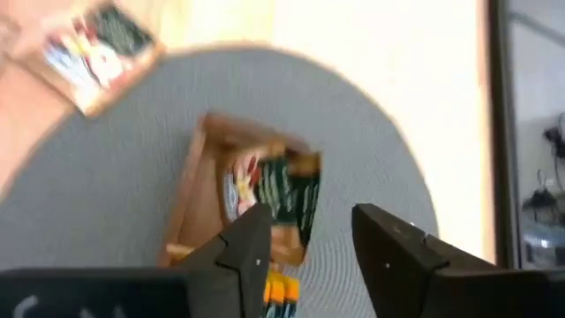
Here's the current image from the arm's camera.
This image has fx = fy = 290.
Input: Tell me the sideways offset of the pale packet @ (269, 189) relative to the end effector.
Output: 1.9 centimeters to the left
Input: How far off is the pale packet @ (269, 189) from whoever took this picture?
Output: 17.8 centimeters
